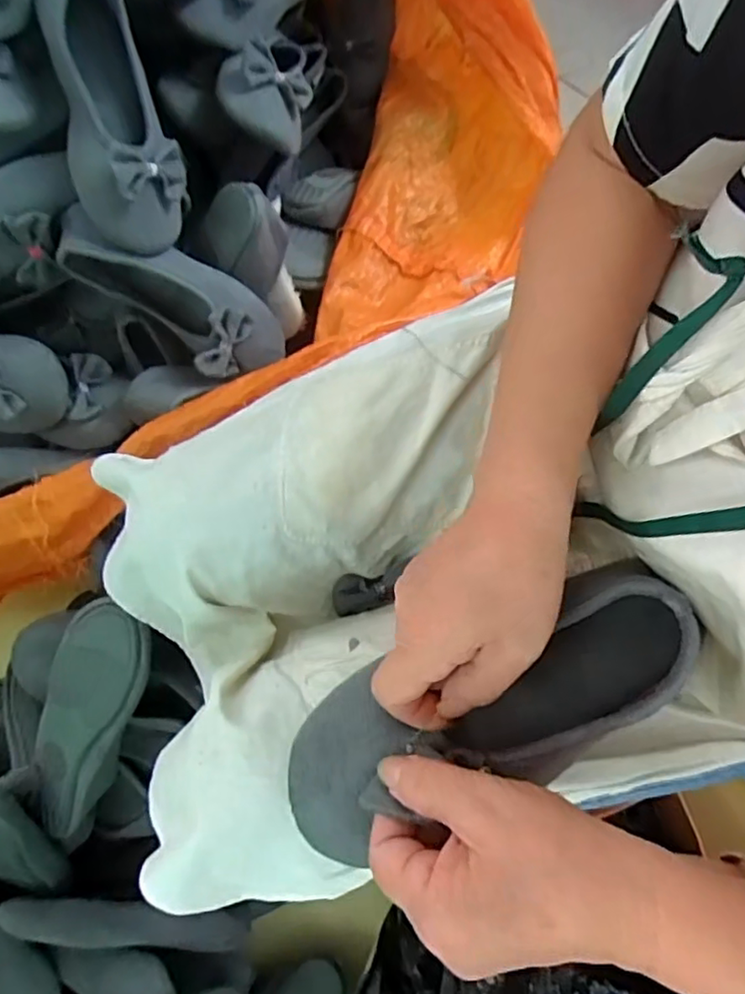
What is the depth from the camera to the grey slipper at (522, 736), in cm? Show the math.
Opposite edges: (288, 801), (694, 611)
Actual size across the line of sight ≈ 22.7 cm
Size in the image = √((694 - 288)² + (801 - 611)²) = 448 px
Focal length ≈ 610 px
Distance = focal length × actual size / size in the image = 610 × 22.7 / 448 = 30.9 cm
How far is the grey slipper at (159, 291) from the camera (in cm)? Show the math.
Opposite edges: (69, 210), (271, 362)
Actual size across the line of sight ≈ 25.6 cm
Size in the image = √((271 - 69)² + (362 - 210)²) = 253 px
Distance = focal length × actual size / size in the image = 610 × 25.6 / 253 = 61.7 cm
